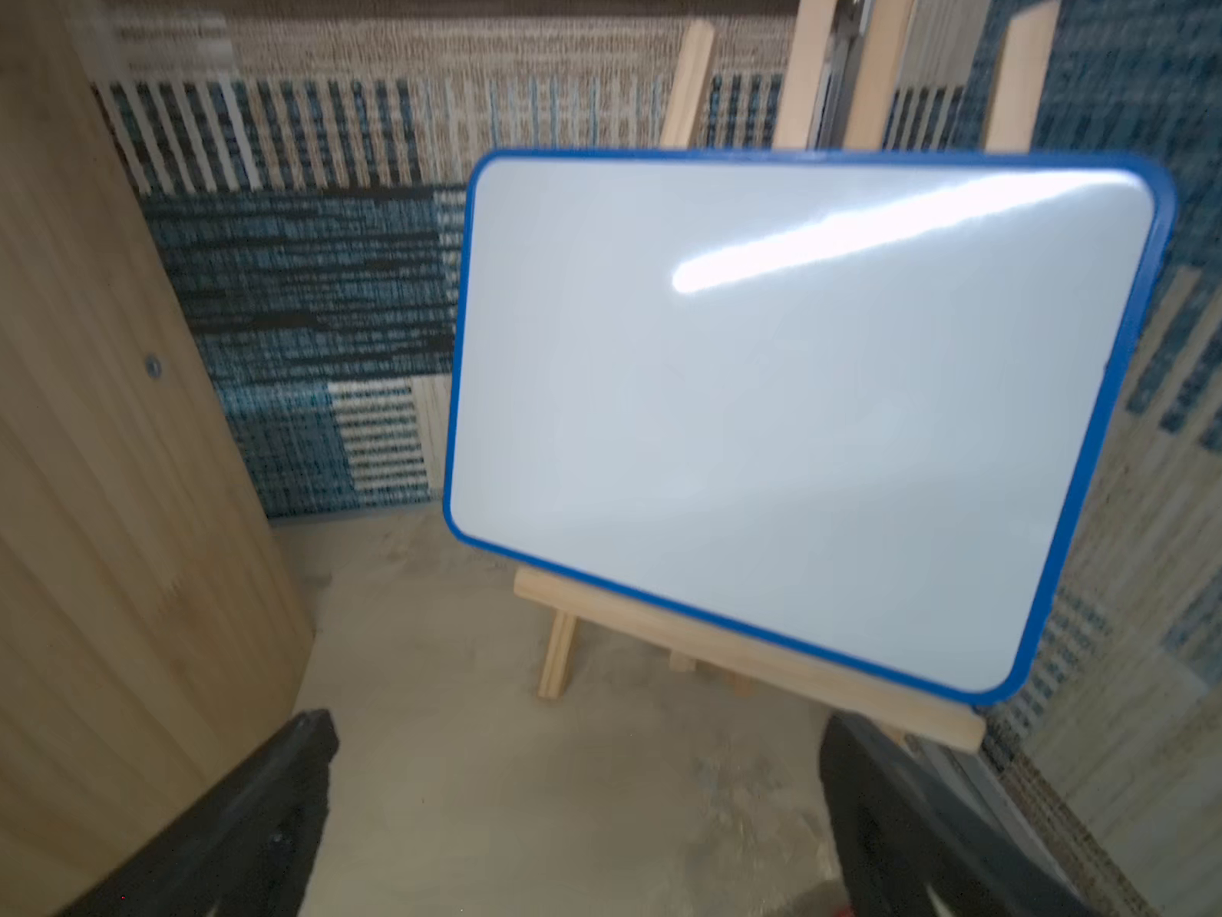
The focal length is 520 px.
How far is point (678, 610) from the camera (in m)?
0.274
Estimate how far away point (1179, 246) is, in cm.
21.8
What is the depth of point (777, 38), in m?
0.373
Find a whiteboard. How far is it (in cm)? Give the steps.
Location: (789, 365)
Endpoints: (464, 245), (1100, 446)
Size in the image = sqrt((1100 - 464)^2 + (446 - 245)^2) = 667 px
True size: about 30.2 cm
Distance from the camera = focal length * true size / size in the image = 520 * 30.2 / 667 = 23.5 cm
